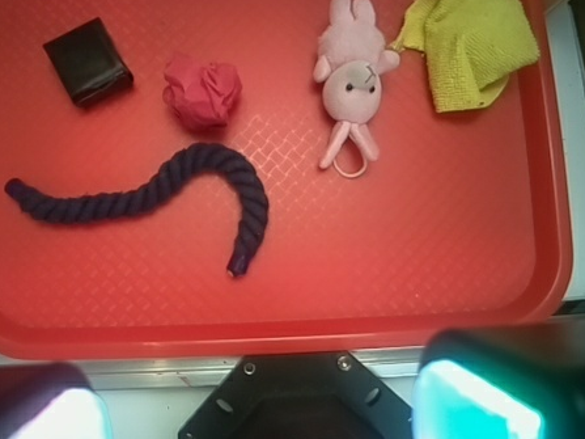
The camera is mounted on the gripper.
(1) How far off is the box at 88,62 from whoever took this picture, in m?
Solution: 0.273
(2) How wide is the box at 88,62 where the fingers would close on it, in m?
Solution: 0.041
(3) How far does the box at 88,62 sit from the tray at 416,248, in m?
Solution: 0.249
